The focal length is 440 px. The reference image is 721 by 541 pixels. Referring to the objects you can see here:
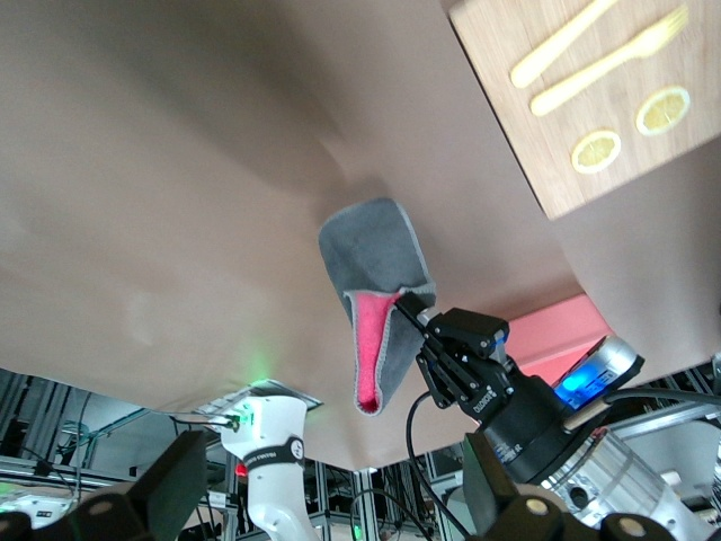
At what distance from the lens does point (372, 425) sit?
122.2cm

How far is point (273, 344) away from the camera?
2.676 feet

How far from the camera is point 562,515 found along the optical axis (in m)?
0.102

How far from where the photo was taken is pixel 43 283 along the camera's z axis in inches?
24.02

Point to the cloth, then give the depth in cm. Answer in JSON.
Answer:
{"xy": [377, 282], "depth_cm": 48.7}

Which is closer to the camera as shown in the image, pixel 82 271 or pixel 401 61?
pixel 401 61

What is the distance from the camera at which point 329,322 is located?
2.582 ft

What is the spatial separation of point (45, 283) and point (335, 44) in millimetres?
520

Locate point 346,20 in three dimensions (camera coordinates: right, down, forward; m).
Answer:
(-0.016, -0.236, 0.402)

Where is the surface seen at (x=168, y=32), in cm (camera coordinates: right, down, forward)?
(-17.6, -21.8, 38.8)

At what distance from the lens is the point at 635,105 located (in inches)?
19.80

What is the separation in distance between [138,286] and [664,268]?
0.909 m

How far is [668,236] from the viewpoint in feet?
2.386

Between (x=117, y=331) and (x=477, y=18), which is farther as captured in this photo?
(x=117, y=331)

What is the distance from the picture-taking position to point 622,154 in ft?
1.833

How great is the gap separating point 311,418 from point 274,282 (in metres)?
0.573

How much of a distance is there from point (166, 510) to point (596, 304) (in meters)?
0.916

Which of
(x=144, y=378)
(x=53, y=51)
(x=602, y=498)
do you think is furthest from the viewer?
(x=144, y=378)
